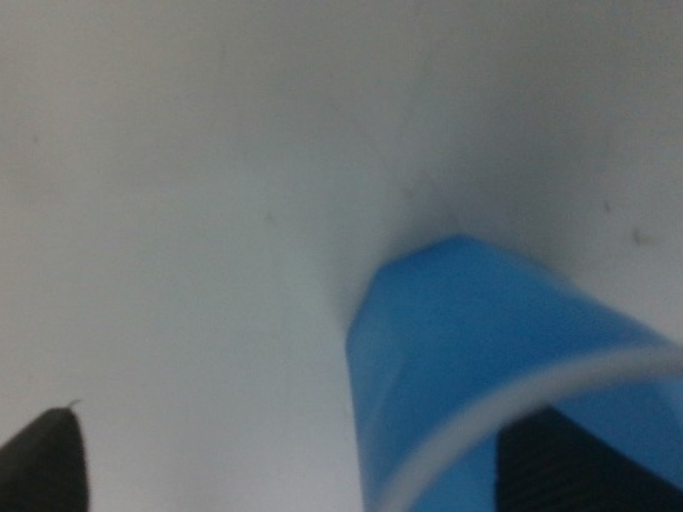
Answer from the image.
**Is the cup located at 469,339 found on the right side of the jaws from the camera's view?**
yes

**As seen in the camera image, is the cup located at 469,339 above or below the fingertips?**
above

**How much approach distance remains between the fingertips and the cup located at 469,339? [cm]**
3.2 centimetres

